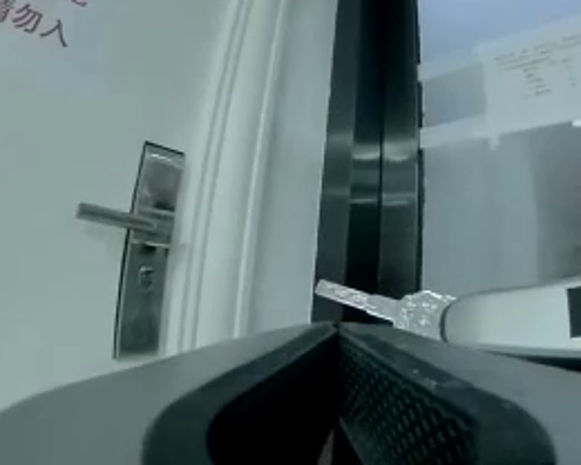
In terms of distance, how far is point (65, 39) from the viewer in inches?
16.02

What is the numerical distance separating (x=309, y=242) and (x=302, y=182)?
130 mm

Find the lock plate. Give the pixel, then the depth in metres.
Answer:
[146, 251], 0.510 metres

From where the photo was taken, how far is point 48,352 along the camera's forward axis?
1.368 ft

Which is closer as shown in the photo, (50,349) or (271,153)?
(50,349)

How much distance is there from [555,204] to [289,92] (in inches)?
23.21

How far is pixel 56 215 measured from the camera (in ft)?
1.404

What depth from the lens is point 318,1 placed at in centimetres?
76.5

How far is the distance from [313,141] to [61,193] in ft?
1.679

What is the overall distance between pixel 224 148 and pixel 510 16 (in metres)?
0.726

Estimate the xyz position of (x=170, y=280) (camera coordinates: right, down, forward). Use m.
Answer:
(-0.190, 0.079, 0.537)

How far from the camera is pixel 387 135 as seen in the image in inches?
30.81

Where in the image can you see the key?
(376, 309)

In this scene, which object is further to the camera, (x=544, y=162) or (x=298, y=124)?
(x=298, y=124)

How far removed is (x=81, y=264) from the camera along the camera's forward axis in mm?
452

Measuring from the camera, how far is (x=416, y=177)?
0.719m

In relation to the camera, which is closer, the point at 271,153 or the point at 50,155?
the point at 50,155

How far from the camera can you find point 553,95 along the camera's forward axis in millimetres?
521

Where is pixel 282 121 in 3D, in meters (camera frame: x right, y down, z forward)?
(-0.019, -0.227, 0.668)
